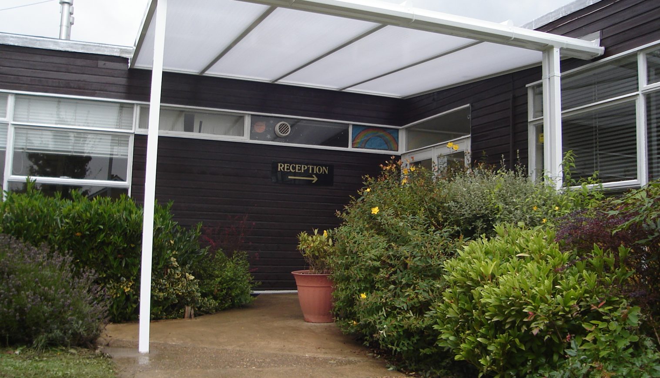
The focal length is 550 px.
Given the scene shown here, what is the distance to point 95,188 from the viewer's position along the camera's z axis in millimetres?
7922

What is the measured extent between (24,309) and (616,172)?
5.96 m

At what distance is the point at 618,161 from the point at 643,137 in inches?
15.8

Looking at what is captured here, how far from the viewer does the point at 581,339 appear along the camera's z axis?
10.9ft

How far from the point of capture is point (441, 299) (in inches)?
173

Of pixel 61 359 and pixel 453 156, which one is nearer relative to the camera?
pixel 61 359

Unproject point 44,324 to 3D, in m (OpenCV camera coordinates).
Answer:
(-2.20, 1.04, 4.23)

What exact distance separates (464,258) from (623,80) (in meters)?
3.33

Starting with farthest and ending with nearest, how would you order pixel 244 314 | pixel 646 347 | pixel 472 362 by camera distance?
1. pixel 244 314
2. pixel 472 362
3. pixel 646 347

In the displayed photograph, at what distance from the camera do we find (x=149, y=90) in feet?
27.3

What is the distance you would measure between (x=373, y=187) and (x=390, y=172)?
303 centimetres

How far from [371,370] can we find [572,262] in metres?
1.76

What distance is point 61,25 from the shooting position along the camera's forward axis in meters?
14.6

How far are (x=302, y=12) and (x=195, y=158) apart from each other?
375 cm

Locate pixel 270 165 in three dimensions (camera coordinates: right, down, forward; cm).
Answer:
(-95, -38, 886)

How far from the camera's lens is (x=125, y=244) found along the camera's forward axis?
586 centimetres

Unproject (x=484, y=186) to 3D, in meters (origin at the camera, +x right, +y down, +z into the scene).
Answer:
(1.55, -0.03, 5.51)

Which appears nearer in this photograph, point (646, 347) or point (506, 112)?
point (646, 347)

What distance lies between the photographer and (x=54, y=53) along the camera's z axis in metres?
7.81

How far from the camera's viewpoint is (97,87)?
7984mm

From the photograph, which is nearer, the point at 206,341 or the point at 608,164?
the point at 206,341

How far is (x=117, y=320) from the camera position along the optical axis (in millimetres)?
5988

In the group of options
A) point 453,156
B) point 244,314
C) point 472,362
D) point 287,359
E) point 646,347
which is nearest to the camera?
point 646,347
